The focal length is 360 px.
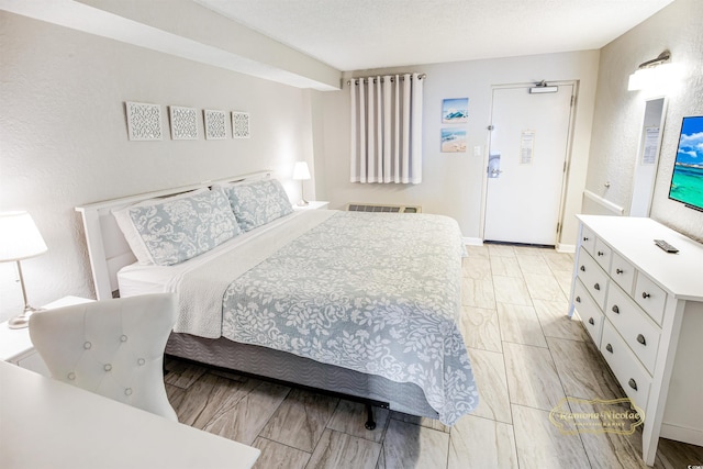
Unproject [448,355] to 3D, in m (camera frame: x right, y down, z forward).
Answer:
(0.44, 0.55, 1.65)

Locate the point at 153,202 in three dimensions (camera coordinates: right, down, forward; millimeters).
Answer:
(-1319, -212, 2418)

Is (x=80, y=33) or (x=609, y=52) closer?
(x=80, y=33)

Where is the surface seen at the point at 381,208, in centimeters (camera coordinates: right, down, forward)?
(42, -37, 511)

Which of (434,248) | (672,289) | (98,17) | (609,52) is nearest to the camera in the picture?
(672,289)

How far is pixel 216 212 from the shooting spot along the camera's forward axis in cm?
273

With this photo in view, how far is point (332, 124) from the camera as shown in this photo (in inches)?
202

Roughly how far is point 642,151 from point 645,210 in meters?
0.49

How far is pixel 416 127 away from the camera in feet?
15.3

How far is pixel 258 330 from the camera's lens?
1930 millimetres

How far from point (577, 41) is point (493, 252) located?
2.40m

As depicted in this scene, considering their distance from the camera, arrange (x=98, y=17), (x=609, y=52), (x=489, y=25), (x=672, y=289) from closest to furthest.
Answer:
(x=672, y=289)
(x=98, y=17)
(x=489, y=25)
(x=609, y=52)

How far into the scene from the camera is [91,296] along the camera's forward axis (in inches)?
90.0

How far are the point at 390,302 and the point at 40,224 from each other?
1941mm

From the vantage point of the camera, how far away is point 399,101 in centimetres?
466

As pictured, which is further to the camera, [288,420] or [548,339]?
[548,339]

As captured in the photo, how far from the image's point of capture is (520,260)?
4.26 meters

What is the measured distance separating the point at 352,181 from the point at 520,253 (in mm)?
2401

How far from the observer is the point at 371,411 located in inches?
73.4

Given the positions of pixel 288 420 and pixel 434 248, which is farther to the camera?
pixel 434 248

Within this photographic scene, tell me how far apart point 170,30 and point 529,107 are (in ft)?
12.9

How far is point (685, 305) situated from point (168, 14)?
299cm

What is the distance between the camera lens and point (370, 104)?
15.7ft
